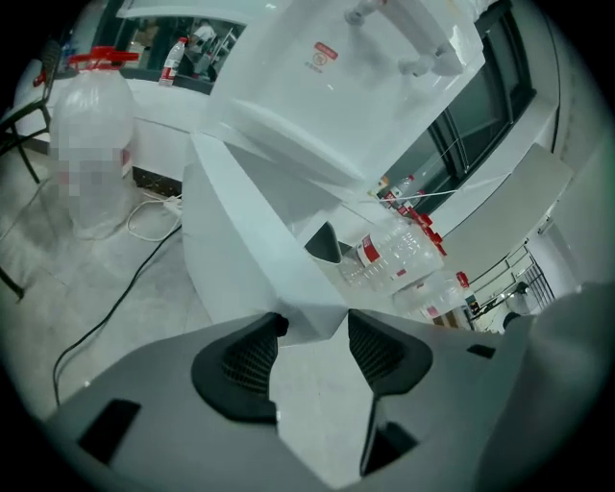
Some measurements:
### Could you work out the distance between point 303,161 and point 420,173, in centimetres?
139.3 centimetres

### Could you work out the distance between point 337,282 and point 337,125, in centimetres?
66.7 centimetres

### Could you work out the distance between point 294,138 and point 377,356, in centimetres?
22.0 centimetres

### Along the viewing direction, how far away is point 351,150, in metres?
0.221 metres

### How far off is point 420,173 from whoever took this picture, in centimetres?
102.7 centimetres

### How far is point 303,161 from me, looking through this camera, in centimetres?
18.9 centimetres

